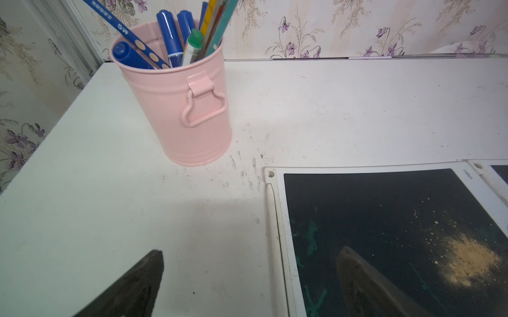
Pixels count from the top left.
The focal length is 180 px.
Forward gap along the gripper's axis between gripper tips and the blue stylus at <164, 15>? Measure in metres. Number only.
0.137
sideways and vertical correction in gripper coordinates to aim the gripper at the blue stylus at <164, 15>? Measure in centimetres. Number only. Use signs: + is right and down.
(-7.9, -12.2)
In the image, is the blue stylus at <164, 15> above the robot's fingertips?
yes
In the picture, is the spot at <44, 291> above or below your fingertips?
below
